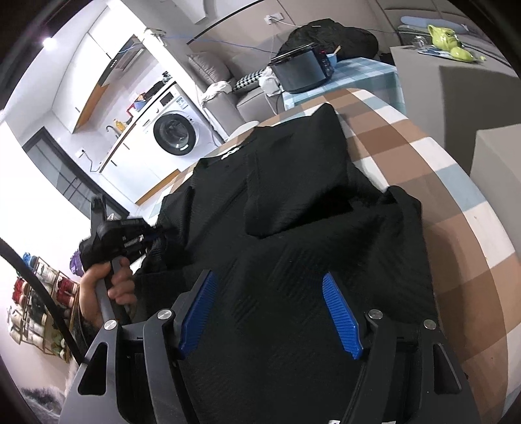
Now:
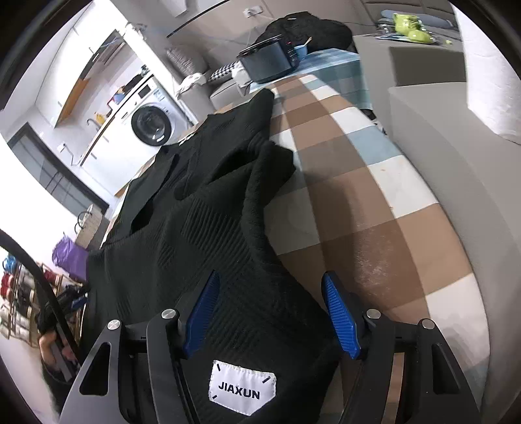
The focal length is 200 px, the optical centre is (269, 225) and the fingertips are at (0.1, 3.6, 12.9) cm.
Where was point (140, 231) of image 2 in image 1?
[196, 266]
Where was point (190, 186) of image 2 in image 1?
[265, 218]
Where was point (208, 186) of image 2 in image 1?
[308, 228]
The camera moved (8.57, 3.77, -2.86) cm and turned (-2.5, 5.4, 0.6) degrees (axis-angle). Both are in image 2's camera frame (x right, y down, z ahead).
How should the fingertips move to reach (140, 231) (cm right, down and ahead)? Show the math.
In image 1: (196, 266)
Lens distortion: too large to triangulate
Depth ~ 27.8 cm
Right of the camera ~ -21.1 cm
Down from the camera ~ 0.9 cm
From the fingertips = (right, down, depth) - fingertips = (-21.1, 0.9, 27.8) - (0.1, 3.6, 12.9) = (-21.2, -2.7, 14.9) cm
Would closing now pinch that exact spot? no
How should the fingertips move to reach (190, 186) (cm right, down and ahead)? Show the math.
In image 1: (265, 218)
Lens distortion: too large to triangulate
Depth ~ 28.3 cm
Right of the camera ~ -12.0 cm
Down from the camera ~ -5.9 cm
From the fingertips = (right, down, depth) - fingertips = (-12.0, -5.9, 28.3) - (0.1, 3.6, 12.9) = (-12.1, -9.5, 15.4) cm
Would closing now pinch that exact spot? no
